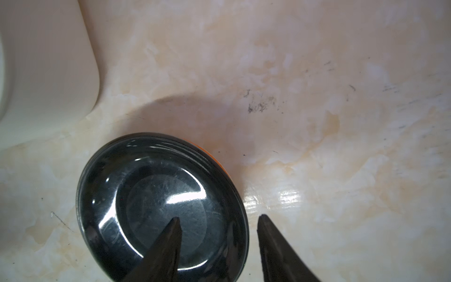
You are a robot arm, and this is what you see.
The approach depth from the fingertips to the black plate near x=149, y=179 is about 0.048 m.
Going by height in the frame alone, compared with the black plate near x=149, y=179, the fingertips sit lower.
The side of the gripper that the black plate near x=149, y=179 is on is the left.
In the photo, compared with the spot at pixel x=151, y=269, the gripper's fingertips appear higher.
